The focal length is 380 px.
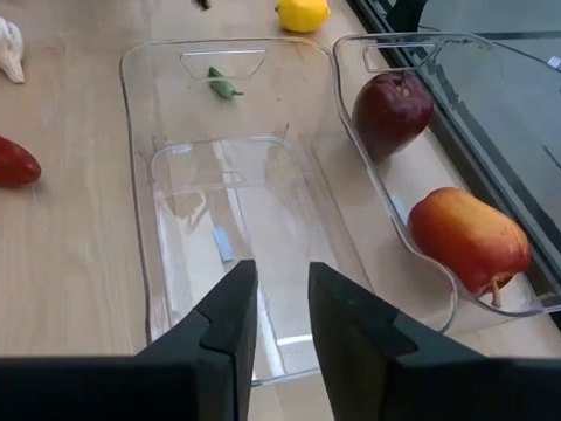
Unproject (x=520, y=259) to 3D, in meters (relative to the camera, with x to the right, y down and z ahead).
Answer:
(0.172, 0.035, 0.285)

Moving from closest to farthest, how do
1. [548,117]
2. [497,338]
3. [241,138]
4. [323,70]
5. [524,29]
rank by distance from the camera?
[497,338], [241,138], [323,70], [548,117], [524,29]

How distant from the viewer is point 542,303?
35.4 cm

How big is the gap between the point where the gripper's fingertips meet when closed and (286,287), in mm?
210

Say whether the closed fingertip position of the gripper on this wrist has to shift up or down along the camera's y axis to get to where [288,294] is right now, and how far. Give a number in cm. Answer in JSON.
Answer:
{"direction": "down", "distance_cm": 4.9}

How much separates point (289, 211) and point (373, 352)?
290 mm

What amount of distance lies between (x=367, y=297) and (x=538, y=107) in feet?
8.097

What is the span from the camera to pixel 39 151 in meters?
0.336

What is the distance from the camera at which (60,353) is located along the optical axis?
0.252 metres

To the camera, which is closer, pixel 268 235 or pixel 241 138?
pixel 268 235

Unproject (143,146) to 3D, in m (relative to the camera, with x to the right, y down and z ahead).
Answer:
(-0.135, -0.063, 0.363)

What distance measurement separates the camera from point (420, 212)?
318 mm

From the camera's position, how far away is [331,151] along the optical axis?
407 millimetres

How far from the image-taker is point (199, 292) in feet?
0.972

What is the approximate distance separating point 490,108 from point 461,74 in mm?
56

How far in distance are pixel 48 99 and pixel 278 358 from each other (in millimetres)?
339

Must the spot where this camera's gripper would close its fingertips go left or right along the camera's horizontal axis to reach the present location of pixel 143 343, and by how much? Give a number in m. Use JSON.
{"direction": "left", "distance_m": 0.102}

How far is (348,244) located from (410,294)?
66mm

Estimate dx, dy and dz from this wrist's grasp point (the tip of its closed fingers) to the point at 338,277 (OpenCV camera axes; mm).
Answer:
(13, -2, -13)

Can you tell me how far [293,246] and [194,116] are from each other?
17.8 centimetres

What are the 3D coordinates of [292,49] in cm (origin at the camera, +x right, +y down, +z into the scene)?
(1.5, -20.8, 49.4)

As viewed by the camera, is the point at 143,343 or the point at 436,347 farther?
the point at 143,343

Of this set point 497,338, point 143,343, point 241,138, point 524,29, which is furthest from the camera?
point 524,29

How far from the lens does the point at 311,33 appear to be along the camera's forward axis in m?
0.521

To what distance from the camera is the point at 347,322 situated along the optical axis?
7.7 centimetres

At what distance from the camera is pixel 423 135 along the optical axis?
44.8 cm

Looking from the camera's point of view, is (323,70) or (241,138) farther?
(323,70)
